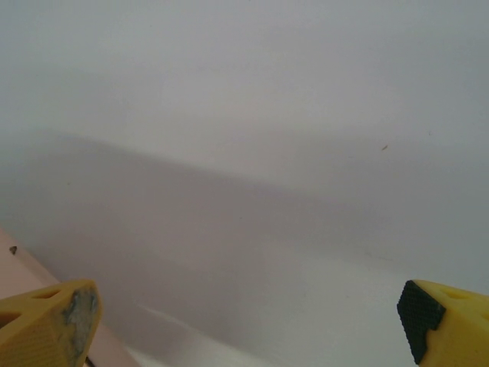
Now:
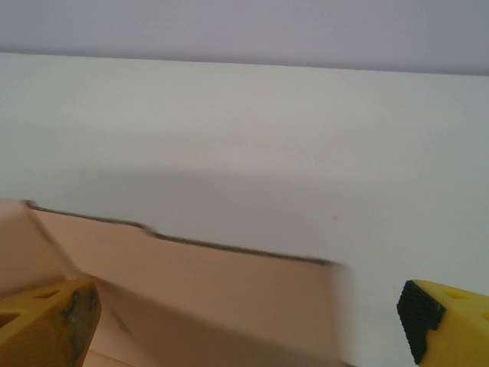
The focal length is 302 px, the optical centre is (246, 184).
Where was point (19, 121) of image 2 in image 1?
[52, 20]
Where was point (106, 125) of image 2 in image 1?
[134, 23]
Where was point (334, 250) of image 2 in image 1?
[380, 185]
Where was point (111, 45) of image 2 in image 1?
out of view
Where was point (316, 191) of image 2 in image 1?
[370, 109]
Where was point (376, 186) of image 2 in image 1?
[459, 105]
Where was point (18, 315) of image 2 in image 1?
on the gripper
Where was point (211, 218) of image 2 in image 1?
[235, 134]
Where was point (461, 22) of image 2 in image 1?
out of view
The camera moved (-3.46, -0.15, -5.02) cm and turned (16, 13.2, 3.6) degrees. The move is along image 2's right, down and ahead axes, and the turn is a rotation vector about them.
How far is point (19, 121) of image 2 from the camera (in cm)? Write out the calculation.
Match in image 1: (52, 20)
Lens distortion: small
Without the rotation = (52, 20) rotated by (-16, -13.2, -3.6) degrees = (-44, 112)
Shift in x = -44 - 19 = -63 px
Pixels from centre = -44 - 246 = -290 px
Depth = (focal length * move right - pixels from centre * move ahead) / shift = (302 * (-3.46) - (-290) * (-5.02)) / (-63) = (-1044.92 - 1455.8) / (-63) = -2500.72 / (-63) = 39.7 cm
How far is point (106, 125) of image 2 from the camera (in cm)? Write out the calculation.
Match in image 1: (134, 23)
Lens distortion: small
Without the rotation = (134, 23) rotated by (-16, -13.2, -3.6) degrees = (55, 117)
Shift in x = 55 - 106 = -51 px
Pixels from centre = 55 - 246 = -191 px
Depth = (focal length * move right - pixels from centre * move ahead) / shift = (302 * (-3.46) - (-191) * (-5.02)) / (-51) = (-1044.92 - 958.82) / (-51) = -2003.74 / (-51) = 39.3 cm
